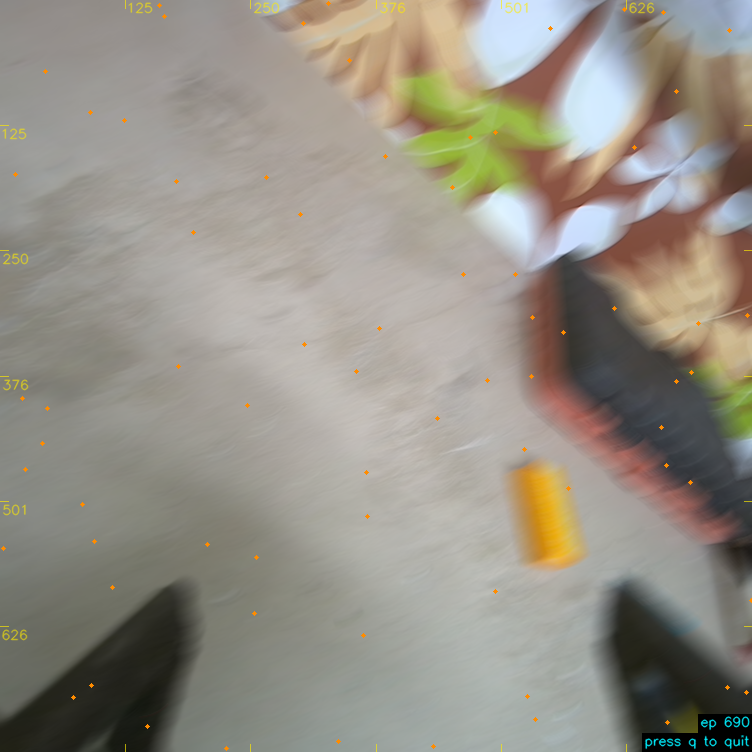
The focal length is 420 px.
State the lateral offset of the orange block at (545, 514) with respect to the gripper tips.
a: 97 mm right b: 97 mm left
a
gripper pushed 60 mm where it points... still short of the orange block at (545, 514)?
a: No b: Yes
b
